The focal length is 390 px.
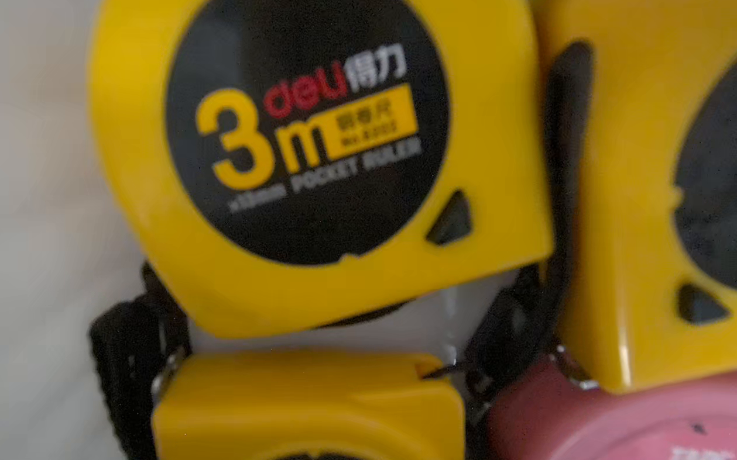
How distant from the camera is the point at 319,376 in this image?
2.91 inches

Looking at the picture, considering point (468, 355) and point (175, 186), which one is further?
point (468, 355)

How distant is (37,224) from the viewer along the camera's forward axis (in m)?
0.075

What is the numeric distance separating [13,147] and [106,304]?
3.6 centimetres

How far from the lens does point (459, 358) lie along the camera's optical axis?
0.092 metres

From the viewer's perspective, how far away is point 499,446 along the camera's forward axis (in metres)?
0.087

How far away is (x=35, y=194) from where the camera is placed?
0.073 m

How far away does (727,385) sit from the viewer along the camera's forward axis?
78mm

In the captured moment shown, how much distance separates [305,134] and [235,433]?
0.050 meters

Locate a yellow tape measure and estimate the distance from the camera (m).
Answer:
(307, 404), 0.068 m

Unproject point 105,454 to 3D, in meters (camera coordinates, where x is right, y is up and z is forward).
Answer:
(-0.069, -0.056, 0.097)

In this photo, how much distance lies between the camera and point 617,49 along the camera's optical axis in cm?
5.3

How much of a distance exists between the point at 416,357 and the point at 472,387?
0.057 ft

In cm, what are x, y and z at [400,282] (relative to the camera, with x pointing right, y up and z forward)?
(0.4, -0.7, 5.7)

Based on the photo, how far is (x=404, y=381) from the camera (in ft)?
0.240

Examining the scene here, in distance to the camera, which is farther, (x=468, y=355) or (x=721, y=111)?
(x=468, y=355)
